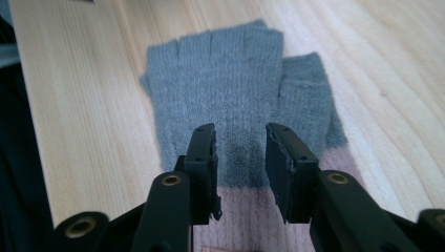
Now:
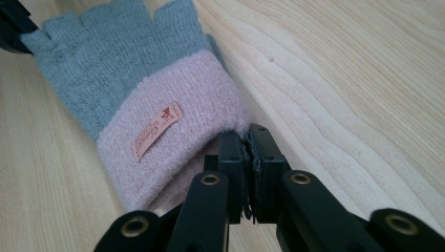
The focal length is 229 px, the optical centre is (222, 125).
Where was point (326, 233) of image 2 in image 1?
on the gripper
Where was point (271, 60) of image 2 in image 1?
[383, 95]
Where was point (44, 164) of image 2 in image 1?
[103, 171]
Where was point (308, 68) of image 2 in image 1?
[429, 117]
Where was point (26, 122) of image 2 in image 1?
[80, 115]
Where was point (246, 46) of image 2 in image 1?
[354, 69]
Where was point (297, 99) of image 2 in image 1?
[408, 155]
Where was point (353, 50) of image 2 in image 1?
out of view
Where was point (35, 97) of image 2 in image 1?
[88, 84]
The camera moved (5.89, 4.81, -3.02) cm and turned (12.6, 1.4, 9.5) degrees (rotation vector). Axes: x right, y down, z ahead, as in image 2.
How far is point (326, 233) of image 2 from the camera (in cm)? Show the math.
Same point in image 1: it moves with the camera, so can't triangulate
Depth: about 4.9 cm
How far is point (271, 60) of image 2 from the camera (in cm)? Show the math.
Same point in image 1: (383, 95)
Lens distortion: small
Without the rotation = (383, 95) rotated by (-12.6, -1.4, -9.5) degrees = (369, 121)
Shift in x = 369 - 271 = 98 px
Pixels from centre = 369 - 222 = 147 px
Depth = (focal length * move right - pixels from centre * move ahead) / shift = (229 * 5.89 - 147 * (-3.02)) / 98 = (1348.81 - (-443.94)) / 98 = 1792.75 / 98 = 18.3 cm
